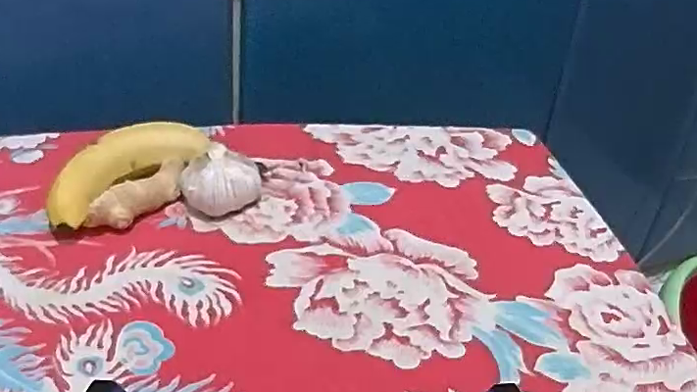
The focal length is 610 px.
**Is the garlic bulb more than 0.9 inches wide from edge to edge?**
yes

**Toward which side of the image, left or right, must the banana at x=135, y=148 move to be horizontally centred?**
right

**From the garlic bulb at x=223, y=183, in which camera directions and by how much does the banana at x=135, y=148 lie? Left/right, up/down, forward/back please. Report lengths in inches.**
left 2.8 inches, then up 1.2 inches, then forward 1.4 inches

